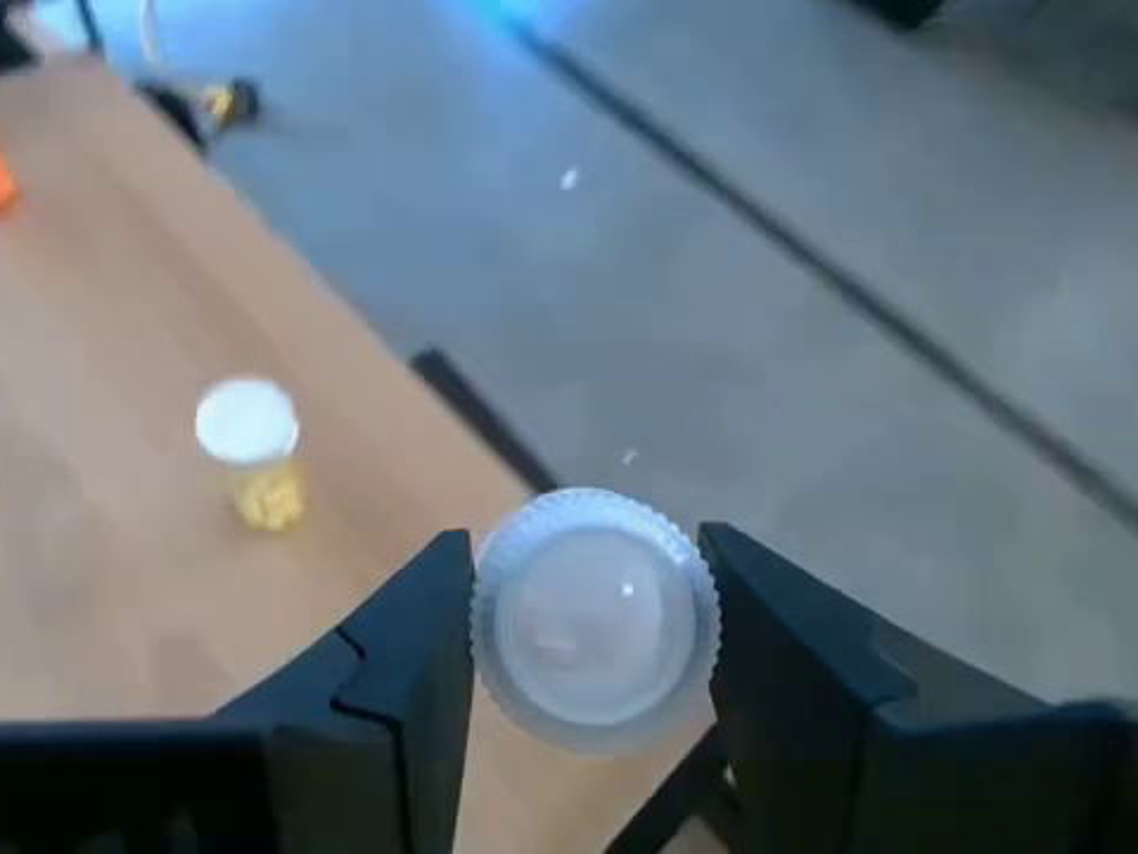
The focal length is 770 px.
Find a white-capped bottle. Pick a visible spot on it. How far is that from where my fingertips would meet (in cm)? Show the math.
Where the fingertips would meet: at (590, 557), depth: about 10.9 cm
White-capped bottle: at (589, 622), depth: about 9.4 cm
Forward = object depth - fingertip depth = 9.4 - 10.9 = -1.5 cm
Right of the fingertips: about -0.2 cm
Down from the fingertips: about 0.5 cm
Distance = sqrt(forward^2 + right^2 + down^2) = sqrt((-1.5)^2 + (-0.2)^2 + 0.5^2) = 1.6 cm
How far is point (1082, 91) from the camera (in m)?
2.288
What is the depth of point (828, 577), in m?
1.391
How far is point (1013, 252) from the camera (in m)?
1.900
